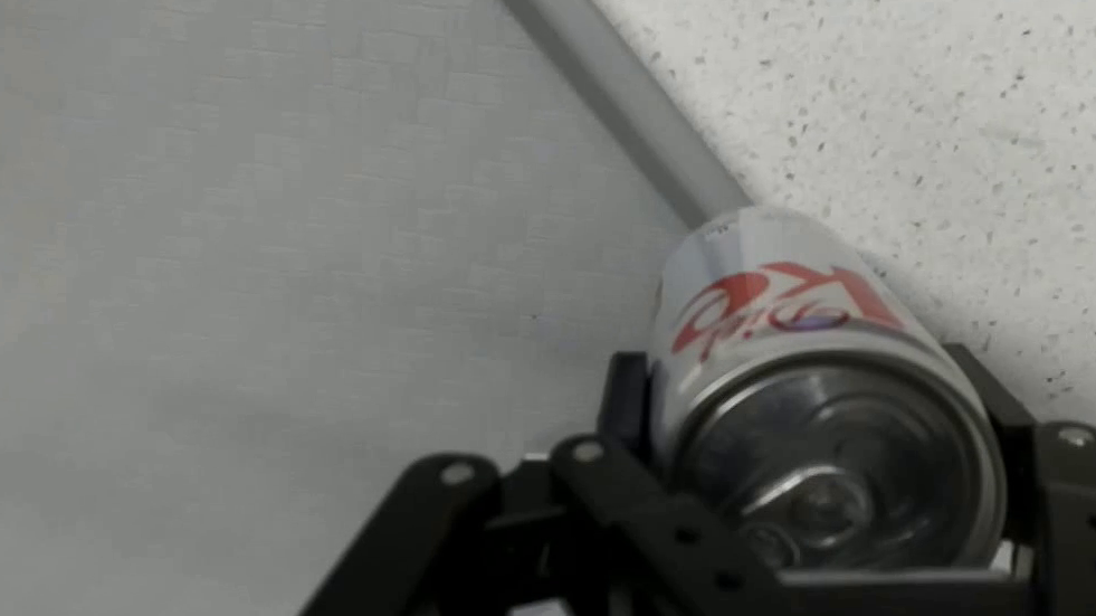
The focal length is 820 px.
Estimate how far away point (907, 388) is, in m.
0.134
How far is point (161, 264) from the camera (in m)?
0.267
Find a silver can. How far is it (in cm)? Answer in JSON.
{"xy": [821, 430], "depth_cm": 13.6}
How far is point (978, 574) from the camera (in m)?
0.100
